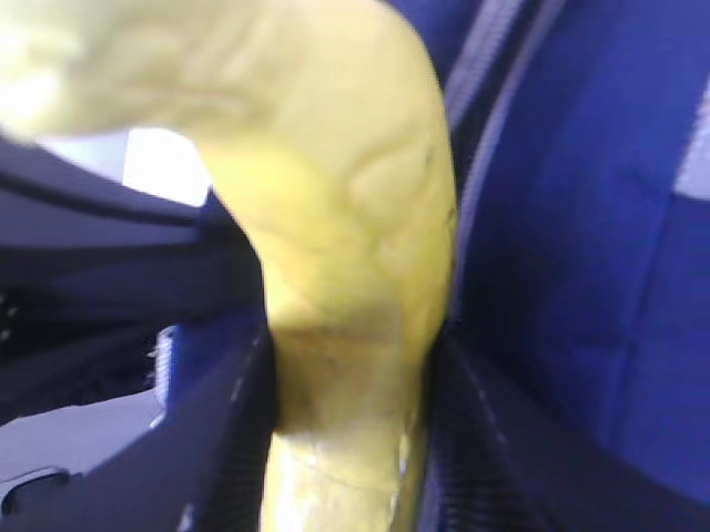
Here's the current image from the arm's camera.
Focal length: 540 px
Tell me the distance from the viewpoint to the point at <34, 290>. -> 14.2 cm
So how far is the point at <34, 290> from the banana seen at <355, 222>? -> 10.2 cm
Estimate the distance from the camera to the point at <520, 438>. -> 7.5 cm
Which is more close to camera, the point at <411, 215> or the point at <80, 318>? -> the point at <411, 215>
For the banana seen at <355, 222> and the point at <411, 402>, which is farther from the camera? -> the point at <411, 402>
